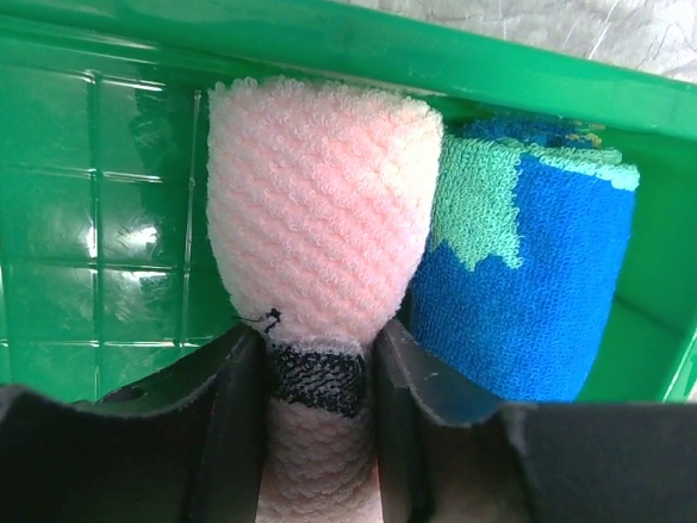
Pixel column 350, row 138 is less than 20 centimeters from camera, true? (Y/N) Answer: Y
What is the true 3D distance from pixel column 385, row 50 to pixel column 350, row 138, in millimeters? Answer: Approximately 23 millimeters.
